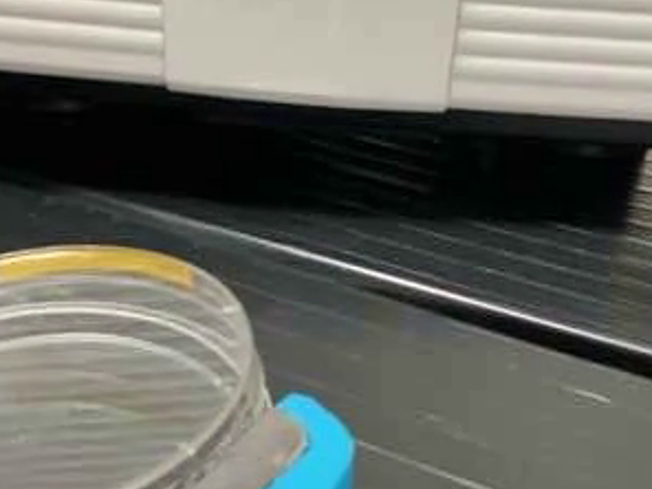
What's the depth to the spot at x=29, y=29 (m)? The spot at x=29, y=29 sits about 0.285 meters away.
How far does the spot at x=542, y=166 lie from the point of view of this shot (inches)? It's about 14.0 inches away.
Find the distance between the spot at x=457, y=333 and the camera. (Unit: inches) Maybe 9.8 inches.
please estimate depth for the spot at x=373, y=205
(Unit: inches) Around 12.5 inches.
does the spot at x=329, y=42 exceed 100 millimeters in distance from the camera yes
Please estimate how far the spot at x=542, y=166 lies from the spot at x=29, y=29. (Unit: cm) Straight line: 18.2 centimeters.
